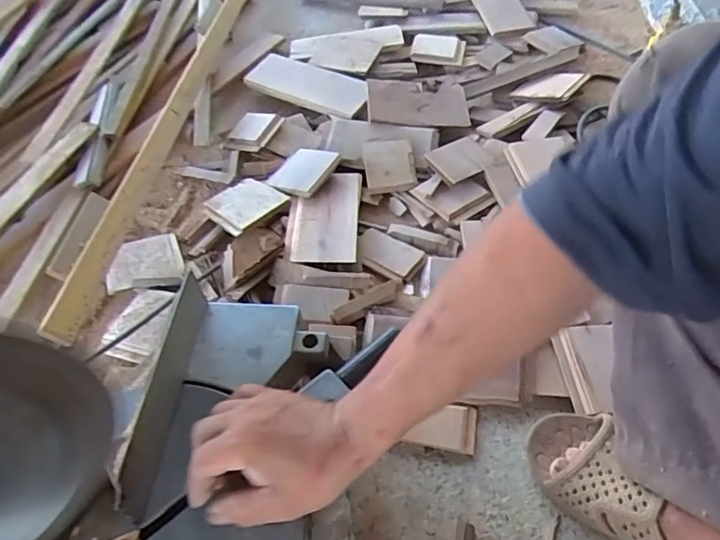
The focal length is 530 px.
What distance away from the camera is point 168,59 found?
976mm

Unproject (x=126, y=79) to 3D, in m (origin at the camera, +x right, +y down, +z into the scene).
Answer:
(-0.421, -0.343, 0.948)

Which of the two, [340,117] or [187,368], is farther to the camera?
[340,117]

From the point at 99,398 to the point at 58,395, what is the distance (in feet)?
0.071

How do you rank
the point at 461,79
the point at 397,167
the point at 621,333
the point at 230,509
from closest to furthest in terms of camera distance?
the point at 230,509 → the point at 621,333 → the point at 397,167 → the point at 461,79

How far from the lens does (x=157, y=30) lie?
1.048 metres

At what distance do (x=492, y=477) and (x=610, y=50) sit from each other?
2.775ft

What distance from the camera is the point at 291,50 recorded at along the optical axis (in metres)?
0.997

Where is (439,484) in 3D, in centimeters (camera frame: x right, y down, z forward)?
(8.0, 21.7, 53.4)

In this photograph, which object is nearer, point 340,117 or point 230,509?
point 230,509

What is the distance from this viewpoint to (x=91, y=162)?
0.762m

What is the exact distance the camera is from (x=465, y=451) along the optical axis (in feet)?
1.797

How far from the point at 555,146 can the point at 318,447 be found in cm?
60.0

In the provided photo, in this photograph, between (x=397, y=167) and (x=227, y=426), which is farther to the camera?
(x=397, y=167)

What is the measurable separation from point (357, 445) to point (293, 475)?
0.162 feet

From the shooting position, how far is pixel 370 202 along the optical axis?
768 mm

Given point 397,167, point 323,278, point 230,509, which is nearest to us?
point 230,509

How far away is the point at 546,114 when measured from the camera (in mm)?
852

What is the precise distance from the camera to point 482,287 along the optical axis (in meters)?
0.359

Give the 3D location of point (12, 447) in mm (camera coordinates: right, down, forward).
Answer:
(-168, 86, 255)

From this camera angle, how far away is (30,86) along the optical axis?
2.857 feet

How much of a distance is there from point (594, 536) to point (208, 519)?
35.9 centimetres

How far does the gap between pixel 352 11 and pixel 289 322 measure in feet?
2.728
